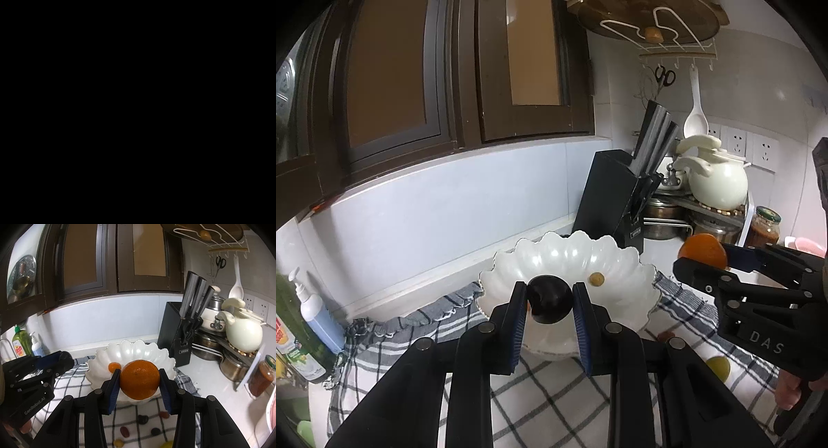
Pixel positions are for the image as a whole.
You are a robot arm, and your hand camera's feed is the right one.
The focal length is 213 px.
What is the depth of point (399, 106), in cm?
32.2
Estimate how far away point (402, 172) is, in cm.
29.3
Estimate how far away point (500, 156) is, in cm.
37.9
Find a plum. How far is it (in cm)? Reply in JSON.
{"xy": [550, 299], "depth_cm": 11.3}
